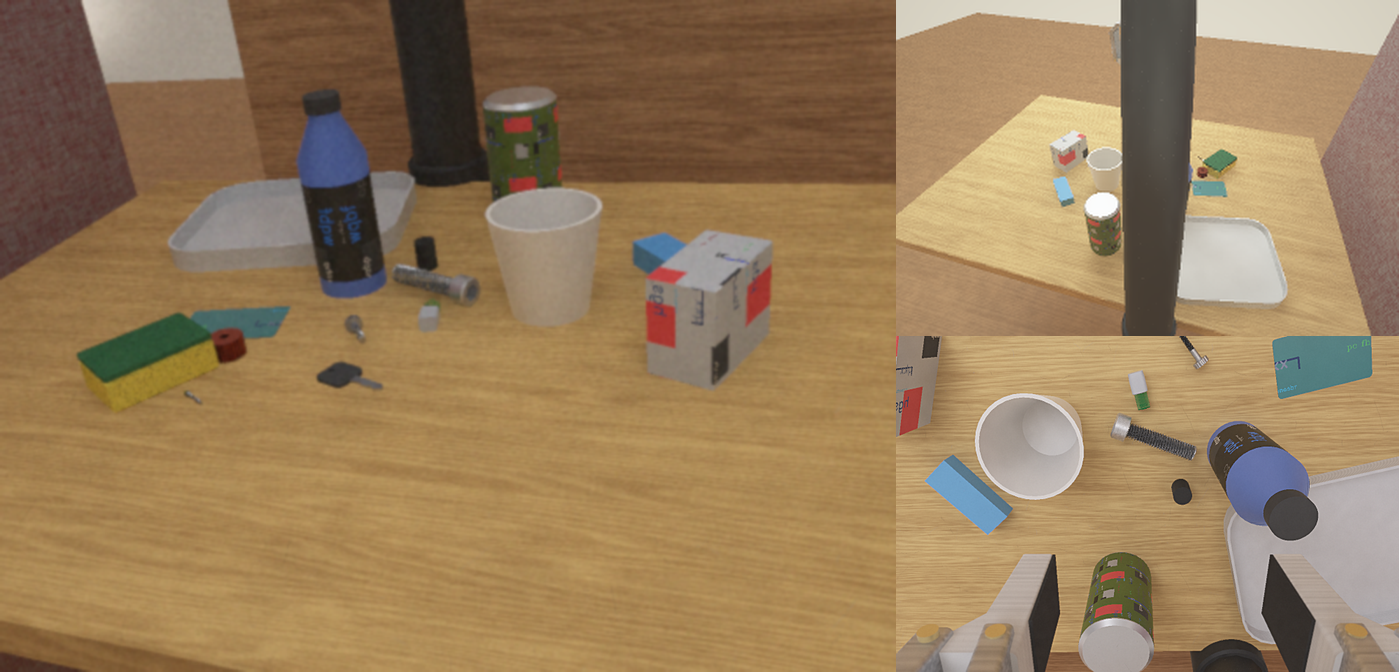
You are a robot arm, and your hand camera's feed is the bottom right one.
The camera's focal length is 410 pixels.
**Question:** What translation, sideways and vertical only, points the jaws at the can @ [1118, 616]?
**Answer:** left 2 cm, down 14 cm

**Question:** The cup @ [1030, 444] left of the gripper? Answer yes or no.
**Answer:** yes

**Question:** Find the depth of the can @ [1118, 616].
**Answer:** 34 cm

